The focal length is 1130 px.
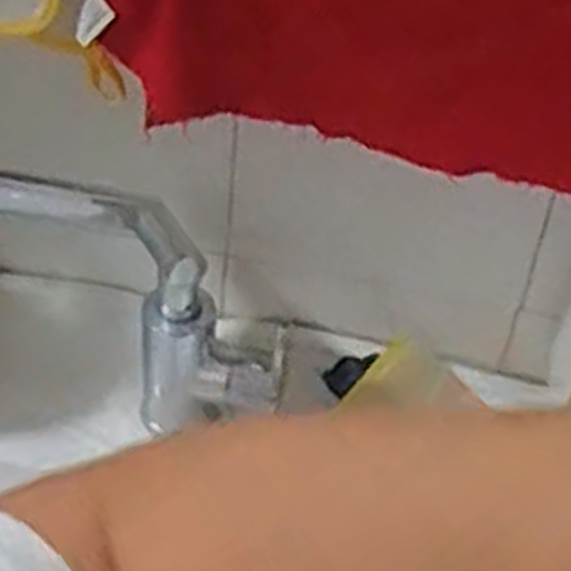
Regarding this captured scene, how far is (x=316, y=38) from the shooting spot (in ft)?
1.905

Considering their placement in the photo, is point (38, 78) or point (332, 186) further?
point (332, 186)

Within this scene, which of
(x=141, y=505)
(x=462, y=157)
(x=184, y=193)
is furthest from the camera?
(x=184, y=193)

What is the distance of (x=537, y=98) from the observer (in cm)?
56.4

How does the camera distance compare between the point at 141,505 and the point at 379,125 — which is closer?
the point at 141,505

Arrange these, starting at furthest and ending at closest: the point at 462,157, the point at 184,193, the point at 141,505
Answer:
the point at 184,193, the point at 462,157, the point at 141,505

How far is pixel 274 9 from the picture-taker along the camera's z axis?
572 mm

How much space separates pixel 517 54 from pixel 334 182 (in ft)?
0.762

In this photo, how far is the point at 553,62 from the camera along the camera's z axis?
55.4cm

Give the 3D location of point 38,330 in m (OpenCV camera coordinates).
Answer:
(-0.185, 0.034, 0.835)

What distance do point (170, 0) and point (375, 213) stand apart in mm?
277

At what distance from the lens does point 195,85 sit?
0.600 m

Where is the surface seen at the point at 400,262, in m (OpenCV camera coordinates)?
(0.082, -0.017, 0.825)

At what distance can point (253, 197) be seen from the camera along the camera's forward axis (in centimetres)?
76.5

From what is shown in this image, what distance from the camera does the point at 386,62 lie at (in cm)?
58.2

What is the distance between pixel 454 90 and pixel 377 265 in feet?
0.868

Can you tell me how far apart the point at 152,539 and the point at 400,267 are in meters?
0.588

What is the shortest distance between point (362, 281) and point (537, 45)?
0.306 metres

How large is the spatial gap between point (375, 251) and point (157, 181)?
178 millimetres

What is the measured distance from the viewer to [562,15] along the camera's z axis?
0.544 metres

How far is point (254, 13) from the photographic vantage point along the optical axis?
57.4 cm

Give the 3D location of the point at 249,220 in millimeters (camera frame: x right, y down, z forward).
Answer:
(-25, -45, 776)
